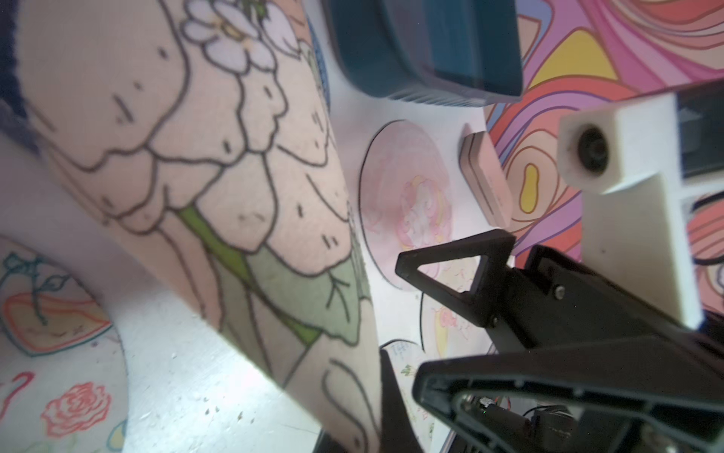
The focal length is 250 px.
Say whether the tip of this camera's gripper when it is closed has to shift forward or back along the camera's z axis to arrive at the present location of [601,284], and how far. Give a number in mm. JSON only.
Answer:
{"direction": "forward", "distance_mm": 28}

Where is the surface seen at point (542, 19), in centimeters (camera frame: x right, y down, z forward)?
(30.6, -32.2, 42.9)

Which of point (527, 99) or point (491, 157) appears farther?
point (527, 99)

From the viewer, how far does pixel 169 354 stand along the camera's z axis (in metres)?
0.132

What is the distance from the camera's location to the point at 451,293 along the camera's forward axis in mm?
189

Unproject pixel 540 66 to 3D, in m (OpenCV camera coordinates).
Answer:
(0.315, -0.259, 0.448)

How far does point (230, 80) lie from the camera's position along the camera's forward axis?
54 millimetres

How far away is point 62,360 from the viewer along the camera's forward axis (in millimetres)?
106

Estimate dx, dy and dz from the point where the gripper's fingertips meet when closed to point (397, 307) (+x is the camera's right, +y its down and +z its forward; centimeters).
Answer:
(3.6, 3.3, 17.0)

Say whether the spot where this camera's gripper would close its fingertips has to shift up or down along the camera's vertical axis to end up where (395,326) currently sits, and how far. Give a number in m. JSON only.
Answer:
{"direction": "down", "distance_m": 0.050}

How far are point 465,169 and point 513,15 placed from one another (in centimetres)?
24.0

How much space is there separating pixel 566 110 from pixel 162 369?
1.993 feet

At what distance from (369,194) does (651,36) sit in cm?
47.0

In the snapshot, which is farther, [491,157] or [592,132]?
[491,157]

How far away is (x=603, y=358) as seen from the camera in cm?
8.3

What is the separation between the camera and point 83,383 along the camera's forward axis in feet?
0.361

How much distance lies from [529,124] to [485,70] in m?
0.137

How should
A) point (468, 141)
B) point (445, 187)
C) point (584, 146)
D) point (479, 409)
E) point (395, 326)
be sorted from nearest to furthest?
point (479, 409) → point (584, 146) → point (395, 326) → point (445, 187) → point (468, 141)

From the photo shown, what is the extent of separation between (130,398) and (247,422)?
0.065 meters

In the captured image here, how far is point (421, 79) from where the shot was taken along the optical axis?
191 millimetres

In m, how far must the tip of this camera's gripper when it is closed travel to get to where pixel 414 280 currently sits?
0.101

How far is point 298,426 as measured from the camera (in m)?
0.180

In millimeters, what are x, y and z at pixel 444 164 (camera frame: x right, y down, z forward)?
(115, -76, 353)

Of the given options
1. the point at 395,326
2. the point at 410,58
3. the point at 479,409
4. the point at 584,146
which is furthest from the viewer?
the point at 395,326

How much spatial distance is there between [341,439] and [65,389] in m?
0.131

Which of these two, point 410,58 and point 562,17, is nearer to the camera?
point 410,58

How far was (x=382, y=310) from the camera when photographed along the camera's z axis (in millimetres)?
249
